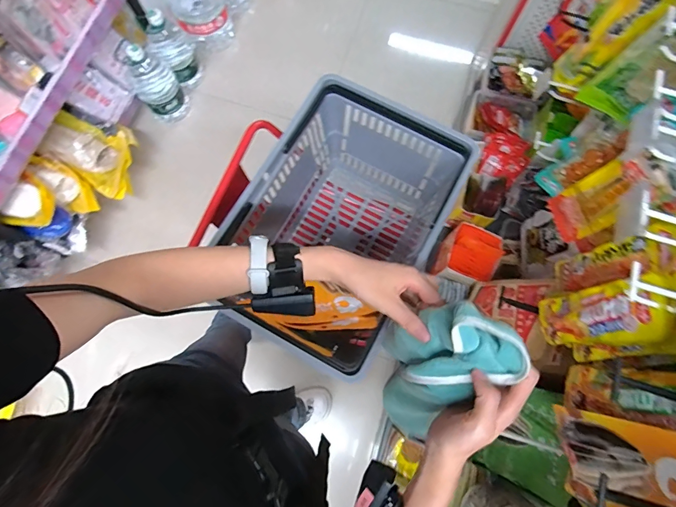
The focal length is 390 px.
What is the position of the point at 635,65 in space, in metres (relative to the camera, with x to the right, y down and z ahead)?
(0.513, -0.323, 0.669)

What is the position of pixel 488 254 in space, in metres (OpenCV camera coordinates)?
(0.377, 0.002, 0.969)

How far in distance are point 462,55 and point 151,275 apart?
7.435ft

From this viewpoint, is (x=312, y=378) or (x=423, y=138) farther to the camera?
(x=312, y=378)

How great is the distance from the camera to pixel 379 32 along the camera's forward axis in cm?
213.6

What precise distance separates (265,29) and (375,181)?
4.910ft

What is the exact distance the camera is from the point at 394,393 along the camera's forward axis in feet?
1.61

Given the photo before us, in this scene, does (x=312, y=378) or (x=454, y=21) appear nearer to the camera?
(x=312, y=378)

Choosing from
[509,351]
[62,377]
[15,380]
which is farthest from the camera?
[62,377]

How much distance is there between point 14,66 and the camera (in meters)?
1.14

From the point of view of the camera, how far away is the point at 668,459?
1.281ft

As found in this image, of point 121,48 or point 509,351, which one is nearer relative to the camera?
point 509,351

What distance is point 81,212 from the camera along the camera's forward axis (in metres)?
1.32

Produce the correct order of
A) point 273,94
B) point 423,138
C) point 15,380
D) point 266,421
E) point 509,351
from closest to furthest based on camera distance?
point 15,380 < point 509,351 < point 266,421 < point 423,138 < point 273,94

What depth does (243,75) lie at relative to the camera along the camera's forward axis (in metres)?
1.79

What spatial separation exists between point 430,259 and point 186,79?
1.27 metres

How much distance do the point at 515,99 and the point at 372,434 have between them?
1.27 meters

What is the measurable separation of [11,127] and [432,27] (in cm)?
201.0

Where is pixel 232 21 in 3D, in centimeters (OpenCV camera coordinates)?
(-48.1, -106.1, 177.9)

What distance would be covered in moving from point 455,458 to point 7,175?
1.42 m

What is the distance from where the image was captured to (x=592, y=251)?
57.2 centimetres

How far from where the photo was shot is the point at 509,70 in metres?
1.30

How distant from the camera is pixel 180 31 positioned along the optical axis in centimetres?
152.1
